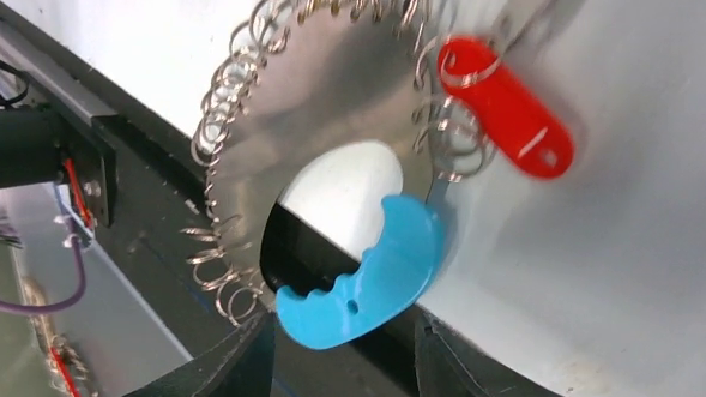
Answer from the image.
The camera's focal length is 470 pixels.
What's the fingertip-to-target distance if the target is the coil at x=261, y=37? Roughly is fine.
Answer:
About 13cm.
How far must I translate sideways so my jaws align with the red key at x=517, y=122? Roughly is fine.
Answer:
5cm right.
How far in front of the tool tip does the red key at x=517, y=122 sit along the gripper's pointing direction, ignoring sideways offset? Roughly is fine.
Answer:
About 3cm.
